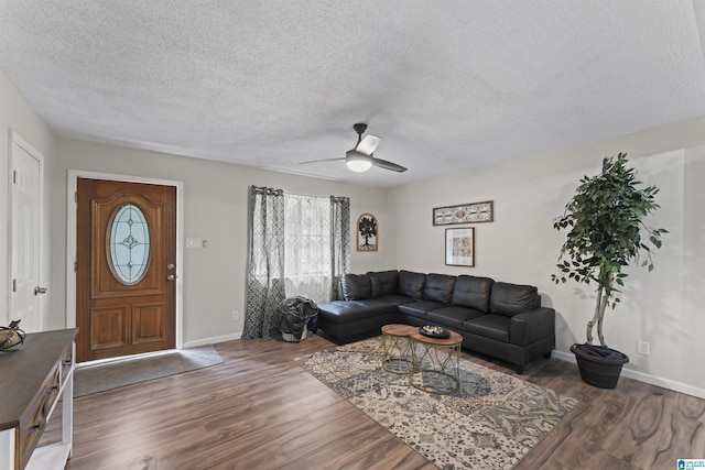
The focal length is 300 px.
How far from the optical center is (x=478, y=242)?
14.7ft

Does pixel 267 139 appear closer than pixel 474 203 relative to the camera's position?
Yes

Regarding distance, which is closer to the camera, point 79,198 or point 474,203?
point 79,198

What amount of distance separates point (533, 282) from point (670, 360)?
1355mm

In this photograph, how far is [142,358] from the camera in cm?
353

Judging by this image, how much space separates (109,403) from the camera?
8.41 feet

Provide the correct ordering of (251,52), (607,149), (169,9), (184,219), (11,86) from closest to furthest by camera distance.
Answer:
1. (169,9)
2. (251,52)
3. (11,86)
4. (607,149)
5. (184,219)

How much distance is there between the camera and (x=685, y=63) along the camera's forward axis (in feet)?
6.22

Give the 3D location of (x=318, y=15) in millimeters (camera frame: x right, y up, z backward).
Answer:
(-171, 1116, -1509)

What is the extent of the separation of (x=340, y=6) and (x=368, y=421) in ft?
8.93

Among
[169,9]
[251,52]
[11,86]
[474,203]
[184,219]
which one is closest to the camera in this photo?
[169,9]

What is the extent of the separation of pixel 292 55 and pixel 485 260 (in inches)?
149

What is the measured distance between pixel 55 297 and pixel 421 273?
4834 millimetres

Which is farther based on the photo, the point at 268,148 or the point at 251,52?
the point at 268,148

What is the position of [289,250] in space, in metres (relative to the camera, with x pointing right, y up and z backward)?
(-1.02, -0.25, -4.75)

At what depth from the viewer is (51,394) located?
143 centimetres

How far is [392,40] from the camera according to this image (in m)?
1.68

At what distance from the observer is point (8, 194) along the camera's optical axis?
2082 millimetres

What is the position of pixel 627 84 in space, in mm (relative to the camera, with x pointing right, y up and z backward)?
(1982, 1088, -2137)

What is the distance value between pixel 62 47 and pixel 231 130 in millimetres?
1364

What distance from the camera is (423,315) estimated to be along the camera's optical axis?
4109 millimetres

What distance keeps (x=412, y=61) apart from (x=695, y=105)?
2.53m

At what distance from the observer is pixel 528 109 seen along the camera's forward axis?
8.42 feet
